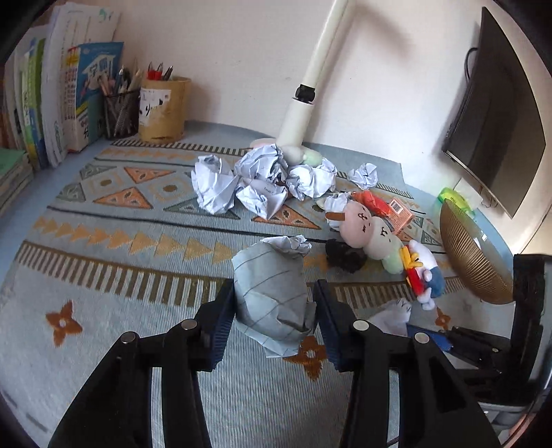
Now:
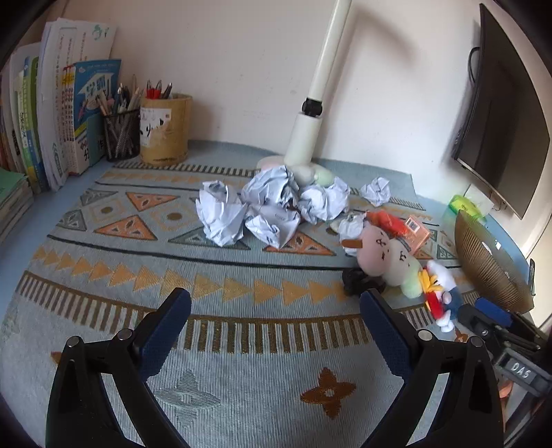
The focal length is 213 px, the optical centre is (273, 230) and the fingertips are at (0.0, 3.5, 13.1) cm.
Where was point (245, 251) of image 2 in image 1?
[235, 220]
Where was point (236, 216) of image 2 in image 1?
[228, 186]
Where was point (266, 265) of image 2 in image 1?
[255, 233]
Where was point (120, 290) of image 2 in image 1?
[117, 253]
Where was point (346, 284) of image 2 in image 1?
[329, 255]
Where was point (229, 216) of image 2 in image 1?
[221, 186]
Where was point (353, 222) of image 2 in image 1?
[337, 199]
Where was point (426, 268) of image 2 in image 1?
[408, 246]
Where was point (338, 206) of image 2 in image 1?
[325, 185]
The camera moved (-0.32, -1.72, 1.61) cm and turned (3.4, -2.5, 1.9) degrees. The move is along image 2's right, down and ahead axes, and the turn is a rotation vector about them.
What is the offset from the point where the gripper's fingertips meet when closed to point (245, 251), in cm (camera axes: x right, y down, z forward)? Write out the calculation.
Match in image 1: (235, 220)
Lens distortion: small
Without the rotation = (235, 220) rotated by (-3.4, 2.5, -1.9) degrees = (244, 234)
Disparity in y = 234 - 251 = -17 px
Pixels from centre = 234 - 230 = 4 px
Depth = (focal length * move down - pixels from centre * move ahead) / disparity = (213 * (-1.72) - 4 * 1.61) / (-17) = (-366.36 - 6.44) / (-17) = -372.8 / (-17) = 21.9 cm
Right of the camera = (x - centre x) * depth / focal length = (245 - 273) * 21.9 / 213 = -2.9 cm
Down from the camera = (y - centre y) * depth / focal length = (251 - 230) * 21.9 / 213 = 2.2 cm
Offset = (right, down, depth) - fingertips = (-2.9, 2.2, 21.9) - (0.0, 3.5, 13.1) = (-2.9, -1.3, 8.8) cm
Between the fingers? no
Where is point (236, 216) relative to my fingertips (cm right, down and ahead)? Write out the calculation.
Match in image 1: (228, 186)
Lens distortion: too large to triangulate
Depth by eye: about 19.3 cm
Right of the camera = (x - centre x) * depth / focal length = (236 - 273) * 19.3 / 213 = -3.4 cm
Down from the camera = (y - centre y) * depth / focal length = (216 - 230) * 19.3 / 213 = -1.3 cm
Offset = (right, down, depth) - fingertips = (-3.4, -1.3, 19.3) - (0.0, 3.5, 13.1) = (-3.4, -4.8, 6.2) cm
Between the fingers? no
